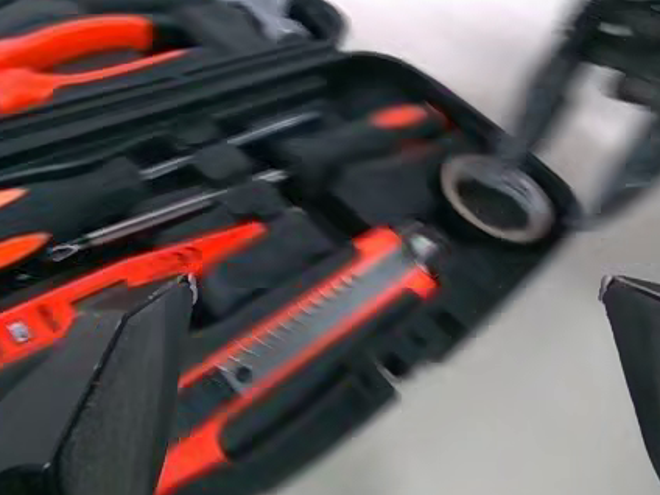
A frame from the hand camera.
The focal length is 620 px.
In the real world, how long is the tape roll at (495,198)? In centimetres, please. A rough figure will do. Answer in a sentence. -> The longest visible dimension of the tape roll at (495,198) is 5cm.
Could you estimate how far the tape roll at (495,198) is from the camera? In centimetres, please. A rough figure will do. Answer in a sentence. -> The distance from the camera to the tape roll at (495,198) is 24cm.
